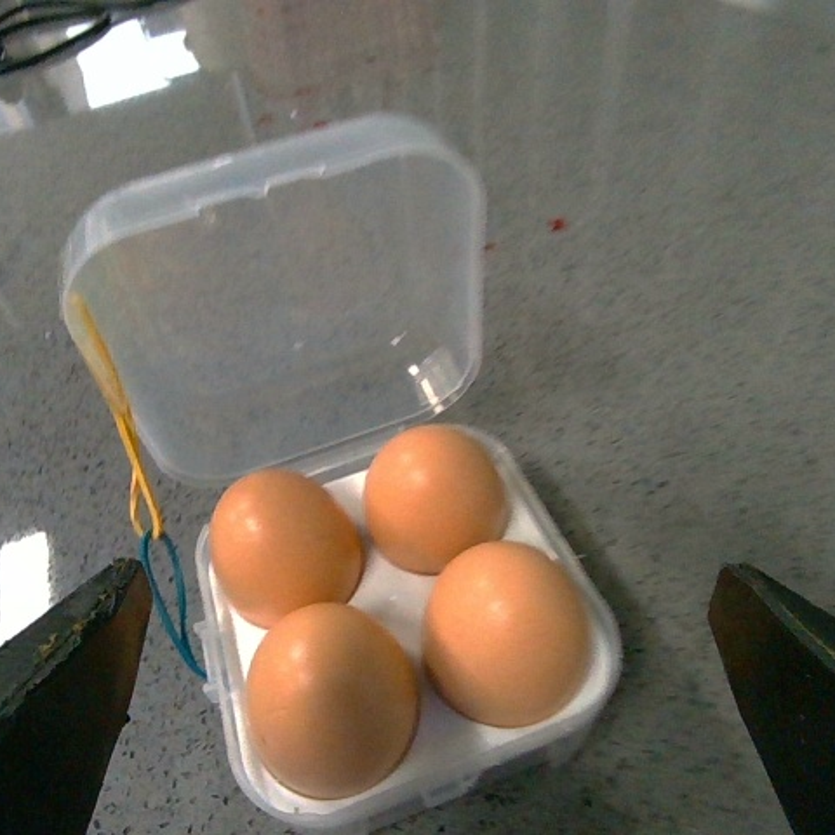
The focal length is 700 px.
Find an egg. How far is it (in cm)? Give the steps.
Location: (507, 621)
Opposite edges: (507, 541), (507, 726)
Size in the image = 726 - 541 = 185 px
Physical size ≈ 4.2 cm
Depth = focal length × physical size / size in the image = 700 × 4.2 / 185 = 15.9 cm
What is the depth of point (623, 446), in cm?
25.5
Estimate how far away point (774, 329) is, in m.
0.286
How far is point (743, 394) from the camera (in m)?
0.264
